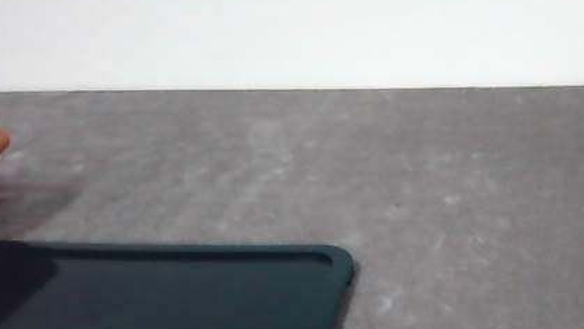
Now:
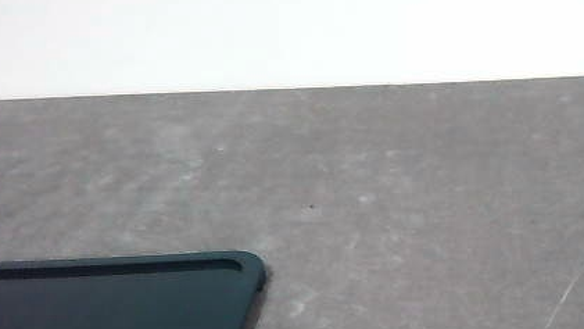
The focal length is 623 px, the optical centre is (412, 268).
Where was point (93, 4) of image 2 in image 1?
[195, 2]
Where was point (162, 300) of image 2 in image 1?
[256, 288]
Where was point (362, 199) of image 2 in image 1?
[448, 200]
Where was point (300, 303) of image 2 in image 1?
[387, 299]
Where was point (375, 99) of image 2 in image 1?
[459, 101]
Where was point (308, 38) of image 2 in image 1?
[397, 39]
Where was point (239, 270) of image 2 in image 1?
[328, 263]
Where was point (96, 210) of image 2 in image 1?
[193, 199]
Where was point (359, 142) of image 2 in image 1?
[444, 143]
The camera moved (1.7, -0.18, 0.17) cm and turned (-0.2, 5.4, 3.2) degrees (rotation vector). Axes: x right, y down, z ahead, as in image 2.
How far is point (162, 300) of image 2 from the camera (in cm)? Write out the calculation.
Match in image 1: (256, 288)
Lens distortion: small
Without the rotation = (256, 288) rotated by (0.2, -5.4, -3.2) degrees = (193, 297)
Disparity in x = 193 - 162 = 31 px
Pixels from centre = 193 - 412 = -219 px
Depth = (focal length * move right - pixels from centre * move ahead) / disparity = (623 * 1.7 - (-219) * 0.17) / 31 = (1059.1 - (-37.23)) / 31 = 1096.33 / 31 = 35.4 cm
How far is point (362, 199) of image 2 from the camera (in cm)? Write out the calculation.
Match in image 1: (448, 200)
Lens distortion: small
Without the rotation = (448, 200) rotated by (0.2, -5.4, -3.2) degrees = (385, 198)
Disparity in x = 385 - 362 = 23 px
Pixels from centre = 385 - 412 = -27 px
Depth = (focal length * move right - pixels from centre * move ahead) / disparity = (623 * 1.7 - (-27) * 0.17) / 23 = (1059.1 - (-4.59)) / 23 = 1063.69 / 23 = 46.2 cm
